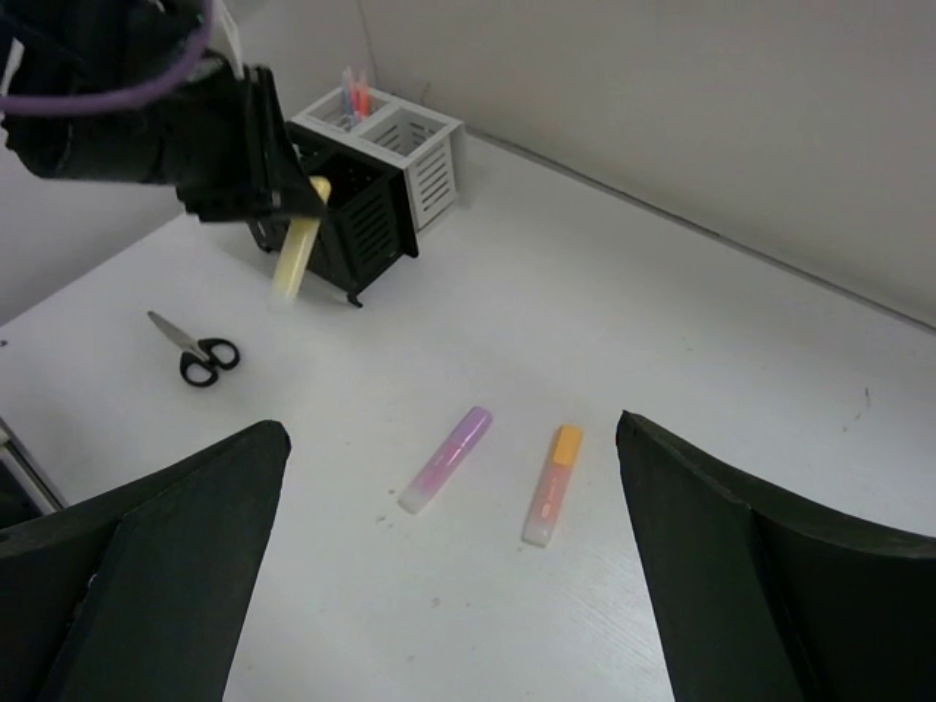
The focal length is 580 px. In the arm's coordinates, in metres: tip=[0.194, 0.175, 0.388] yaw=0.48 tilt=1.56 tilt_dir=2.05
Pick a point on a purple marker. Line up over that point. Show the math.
Purple marker: at (476, 423)
Where the gripper would land: (494, 691)
Offset right in the image ≈ -0.011 m
Offset up in the image ≈ 0.231 m
Image right, in the arm's axes = (cos(yaw), sin(yaw)) = (cos(0.48), sin(0.48)) = (0.887, 0.462)
Image up, in the arm's axes = (-sin(yaw), cos(yaw)) = (-0.462, 0.887)
Move = offset right × image right + offset up × image up = -0.011 × (0.887, 0.462) + 0.231 × (-0.462, 0.887) = (-0.116, 0.200) m
New position = tip + move = (0.194, 0.175) + (-0.116, 0.200) = (0.078, 0.375) m
Length of the move = √((-0.116)² + 0.200²) = 0.231 m
Lined up before moving (within 0.02 m)? 0.231 ≥ 0.02, so no
